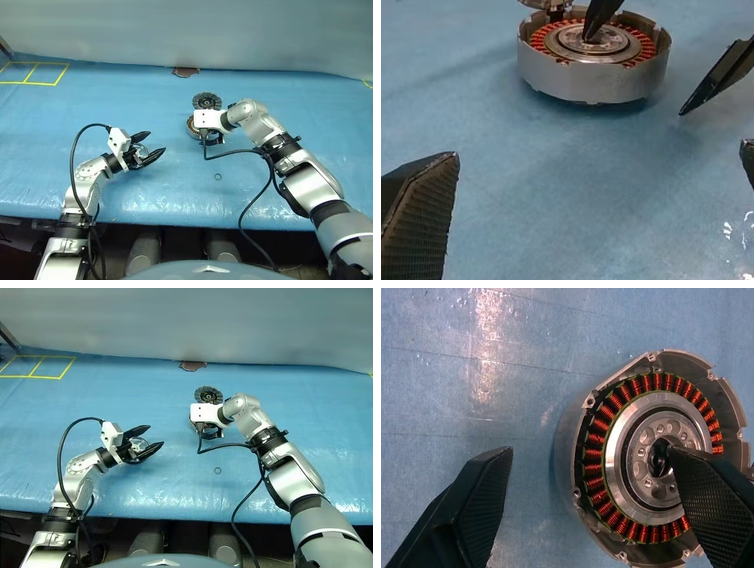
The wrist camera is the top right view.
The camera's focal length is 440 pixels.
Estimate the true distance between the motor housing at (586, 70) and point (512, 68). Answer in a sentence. Measured point to point, the motor housing at (586, 70) and point (512, 68) are 7.7 cm apart.
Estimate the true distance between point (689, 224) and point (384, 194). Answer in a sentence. Measured point to point, point (689, 224) and point (384, 194) are 14.7 cm apart.
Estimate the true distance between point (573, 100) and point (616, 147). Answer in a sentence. Measured point to point, point (573, 100) and point (616, 147) are 3.6 cm apart.
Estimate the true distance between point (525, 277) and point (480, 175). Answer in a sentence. Measured point to point, point (525, 277) and point (480, 175) are 6.0 cm apart.
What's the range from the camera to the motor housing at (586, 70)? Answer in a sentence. The motor housing at (586, 70) appears at a camera distance of 23.2 cm.
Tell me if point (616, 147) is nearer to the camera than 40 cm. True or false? true
